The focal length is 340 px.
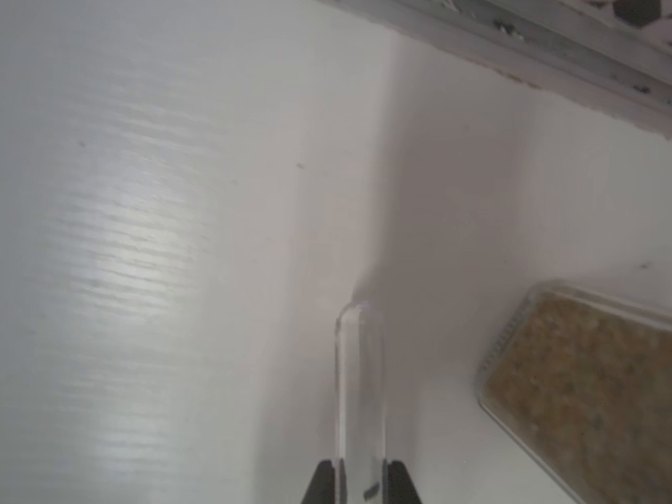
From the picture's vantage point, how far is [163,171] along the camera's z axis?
0.327 ft

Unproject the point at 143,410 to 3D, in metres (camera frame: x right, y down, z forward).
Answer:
(-0.058, 0.046, 0.102)

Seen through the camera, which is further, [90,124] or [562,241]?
[562,241]

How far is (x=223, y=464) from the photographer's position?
0.108 m

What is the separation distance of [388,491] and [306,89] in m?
0.106

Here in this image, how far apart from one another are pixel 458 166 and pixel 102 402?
0.134 metres

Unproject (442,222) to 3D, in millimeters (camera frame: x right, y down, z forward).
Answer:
(38, -9, 121)

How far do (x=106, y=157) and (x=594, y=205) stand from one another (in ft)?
0.565

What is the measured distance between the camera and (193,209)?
102 mm

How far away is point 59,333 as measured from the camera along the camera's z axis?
0.096m

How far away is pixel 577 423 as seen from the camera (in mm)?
86

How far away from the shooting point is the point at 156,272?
101 millimetres

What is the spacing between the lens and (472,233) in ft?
0.406

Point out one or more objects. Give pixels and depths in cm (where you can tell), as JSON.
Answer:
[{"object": "tube", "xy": [361, 383]}, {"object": "jar", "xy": [646, 415], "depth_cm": 7.4}, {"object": "wall rail", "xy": [567, 51]}]

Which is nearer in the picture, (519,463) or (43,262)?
(43,262)

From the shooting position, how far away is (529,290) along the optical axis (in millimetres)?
130

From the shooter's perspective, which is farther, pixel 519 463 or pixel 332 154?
pixel 519 463

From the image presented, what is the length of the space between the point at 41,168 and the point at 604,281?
19.8cm
